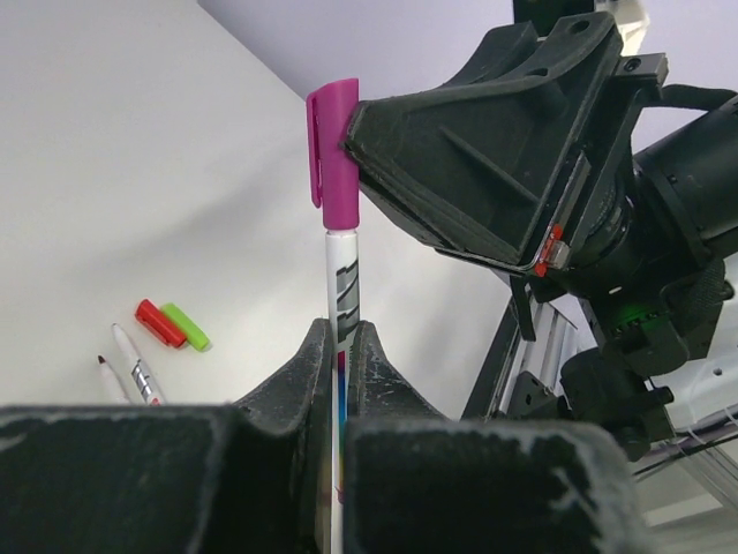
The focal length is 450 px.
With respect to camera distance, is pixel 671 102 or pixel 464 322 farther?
pixel 464 322

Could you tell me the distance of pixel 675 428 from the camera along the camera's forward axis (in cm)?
34.2

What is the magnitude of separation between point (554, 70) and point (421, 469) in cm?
16.3

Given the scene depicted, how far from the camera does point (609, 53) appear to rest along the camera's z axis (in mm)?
168

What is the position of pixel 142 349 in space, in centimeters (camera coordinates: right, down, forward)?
(-15.6, 4.8, 31.0)

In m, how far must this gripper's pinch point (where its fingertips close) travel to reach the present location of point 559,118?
0.107

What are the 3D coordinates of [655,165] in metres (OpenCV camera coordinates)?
(0.142, -0.056, 0.220)

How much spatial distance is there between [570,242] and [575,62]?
0.210ft

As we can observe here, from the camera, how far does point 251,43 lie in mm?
717

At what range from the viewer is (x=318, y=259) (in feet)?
1.544

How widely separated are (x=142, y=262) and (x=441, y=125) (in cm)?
29.4

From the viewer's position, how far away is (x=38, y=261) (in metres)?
0.308

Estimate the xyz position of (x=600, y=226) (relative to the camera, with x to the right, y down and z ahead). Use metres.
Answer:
(0.106, -0.024, 0.204)

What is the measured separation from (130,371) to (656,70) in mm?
322

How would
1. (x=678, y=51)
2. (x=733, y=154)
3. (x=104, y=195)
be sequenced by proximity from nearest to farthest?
(x=733, y=154) < (x=104, y=195) < (x=678, y=51)

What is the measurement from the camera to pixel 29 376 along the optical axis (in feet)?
0.860

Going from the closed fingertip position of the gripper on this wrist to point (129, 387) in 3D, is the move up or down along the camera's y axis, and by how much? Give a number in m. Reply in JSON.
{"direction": "down", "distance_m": 0.050}

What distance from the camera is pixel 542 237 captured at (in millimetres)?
163

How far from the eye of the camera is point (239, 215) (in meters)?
0.446

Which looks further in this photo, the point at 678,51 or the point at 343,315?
the point at 678,51

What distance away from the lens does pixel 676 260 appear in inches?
9.73

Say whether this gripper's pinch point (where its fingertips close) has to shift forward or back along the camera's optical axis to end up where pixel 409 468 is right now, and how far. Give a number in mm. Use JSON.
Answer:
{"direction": "back", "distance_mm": 116}

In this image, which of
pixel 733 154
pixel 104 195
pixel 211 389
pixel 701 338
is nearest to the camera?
pixel 733 154

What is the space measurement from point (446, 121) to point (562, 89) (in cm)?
5.8

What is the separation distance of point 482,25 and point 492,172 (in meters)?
0.511

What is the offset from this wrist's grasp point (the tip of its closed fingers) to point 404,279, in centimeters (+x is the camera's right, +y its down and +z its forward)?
(4.1, -1.9, 38.3)
